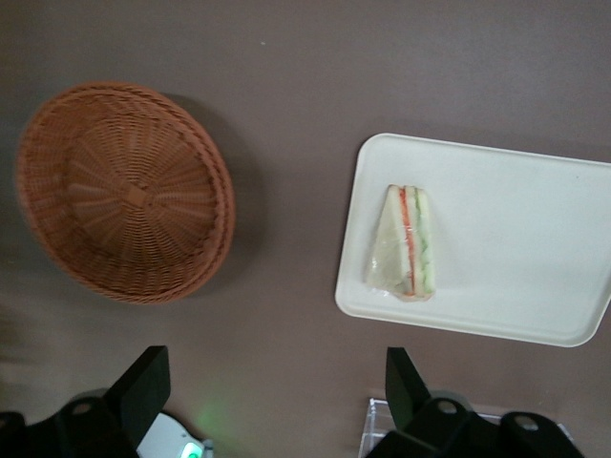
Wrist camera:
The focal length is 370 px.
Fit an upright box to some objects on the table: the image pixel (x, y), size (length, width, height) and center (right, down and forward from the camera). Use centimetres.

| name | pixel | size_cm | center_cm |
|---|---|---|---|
| brown wicker basket | [118, 184] | [28.2, 27.9, 6.1] | [-22.9, -4.3, 49.9] |

